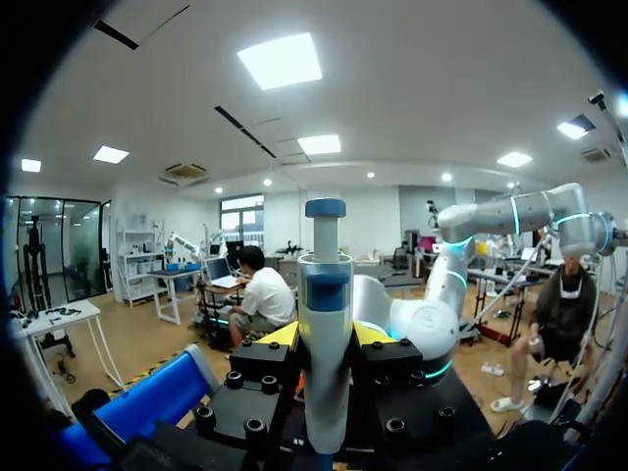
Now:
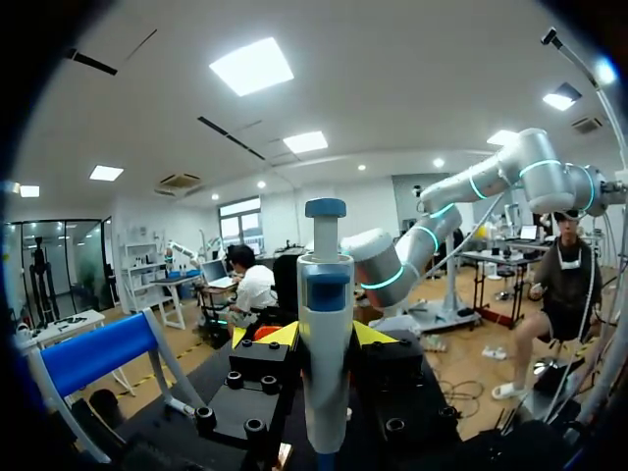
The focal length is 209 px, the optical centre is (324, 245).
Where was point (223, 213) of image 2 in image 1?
[224, 207]
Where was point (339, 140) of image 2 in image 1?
[352, 146]
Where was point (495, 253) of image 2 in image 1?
[498, 273]
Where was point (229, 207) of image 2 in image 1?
[231, 202]
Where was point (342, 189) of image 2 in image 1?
[348, 194]
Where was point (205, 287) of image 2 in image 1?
[208, 286]
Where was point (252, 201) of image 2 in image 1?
[255, 198]
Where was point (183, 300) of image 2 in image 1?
[178, 294]
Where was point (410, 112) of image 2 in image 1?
[428, 126]
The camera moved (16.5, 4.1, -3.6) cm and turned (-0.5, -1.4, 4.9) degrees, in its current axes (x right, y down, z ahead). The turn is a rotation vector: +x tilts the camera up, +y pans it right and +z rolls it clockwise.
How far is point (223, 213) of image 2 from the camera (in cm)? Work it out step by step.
Match in image 1: (224, 207)
Lens distortion: too large to triangulate
Estimated depth ≈ 554.6 cm
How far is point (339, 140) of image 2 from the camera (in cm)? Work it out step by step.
Match in image 1: (352, 146)
Lens distortion: too large to triangulate
Estimated depth ≈ 311.8 cm
